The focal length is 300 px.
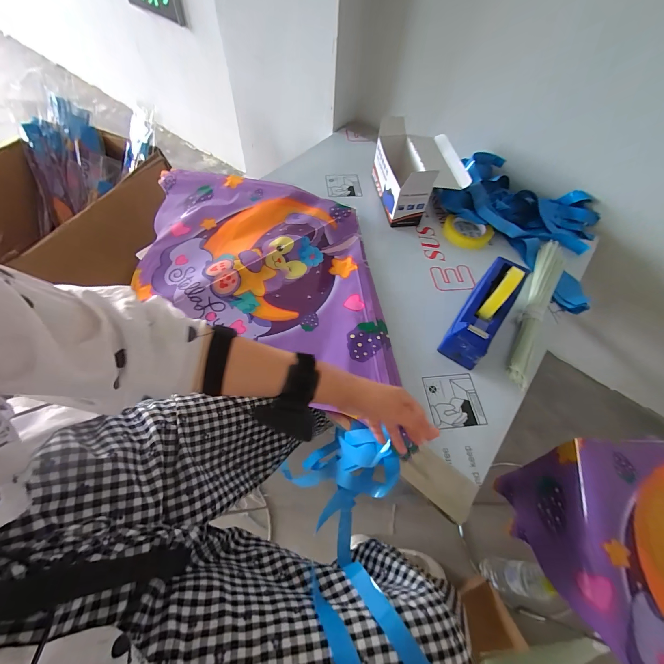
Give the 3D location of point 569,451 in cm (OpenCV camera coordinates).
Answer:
(43.4, 21.9, 54.5)

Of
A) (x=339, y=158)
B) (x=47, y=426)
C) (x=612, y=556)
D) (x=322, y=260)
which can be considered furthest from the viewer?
(x=339, y=158)

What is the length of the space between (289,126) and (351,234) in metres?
0.91

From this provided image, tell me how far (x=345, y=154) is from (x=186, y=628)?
1.00 metres

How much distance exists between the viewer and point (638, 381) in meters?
1.02

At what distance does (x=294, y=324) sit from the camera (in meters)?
0.59

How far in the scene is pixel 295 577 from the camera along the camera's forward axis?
1.304ft

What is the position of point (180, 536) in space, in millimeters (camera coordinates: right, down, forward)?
(-175, 236, 345)

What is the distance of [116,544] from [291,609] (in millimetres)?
207

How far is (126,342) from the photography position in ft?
0.85

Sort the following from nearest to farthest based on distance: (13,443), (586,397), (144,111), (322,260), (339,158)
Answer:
(13,443)
(322,260)
(339,158)
(144,111)
(586,397)

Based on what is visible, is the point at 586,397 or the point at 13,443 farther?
the point at 586,397

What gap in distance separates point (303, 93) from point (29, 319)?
124.2 cm

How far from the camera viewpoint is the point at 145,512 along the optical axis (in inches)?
12.99

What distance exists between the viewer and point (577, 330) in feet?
3.45

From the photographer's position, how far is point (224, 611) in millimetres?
328

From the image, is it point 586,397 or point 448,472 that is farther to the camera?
point 586,397

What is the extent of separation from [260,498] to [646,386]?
1.30 metres

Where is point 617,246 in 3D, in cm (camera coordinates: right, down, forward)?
(79.0, -23.7, 82.5)

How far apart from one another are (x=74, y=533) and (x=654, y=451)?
0.84 metres

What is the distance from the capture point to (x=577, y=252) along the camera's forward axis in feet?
2.40

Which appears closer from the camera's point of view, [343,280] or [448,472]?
[448,472]

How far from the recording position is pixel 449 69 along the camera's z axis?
65.1cm
